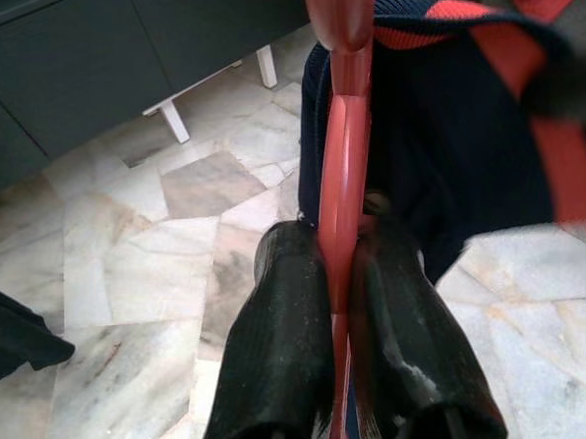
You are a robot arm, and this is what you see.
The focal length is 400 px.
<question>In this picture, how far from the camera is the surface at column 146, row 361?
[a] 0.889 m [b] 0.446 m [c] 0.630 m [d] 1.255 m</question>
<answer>a</answer>
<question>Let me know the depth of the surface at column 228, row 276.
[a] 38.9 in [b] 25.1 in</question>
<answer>a</answer>
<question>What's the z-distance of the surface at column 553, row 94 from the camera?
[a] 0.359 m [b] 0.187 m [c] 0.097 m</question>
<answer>c</answer>
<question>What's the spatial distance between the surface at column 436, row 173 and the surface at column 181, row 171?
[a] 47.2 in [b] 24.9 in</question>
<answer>a</answer>
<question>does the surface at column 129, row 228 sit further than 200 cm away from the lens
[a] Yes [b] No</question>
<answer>b</answer>
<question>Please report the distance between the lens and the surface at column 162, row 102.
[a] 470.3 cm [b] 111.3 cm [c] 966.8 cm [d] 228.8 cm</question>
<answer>b</answer>
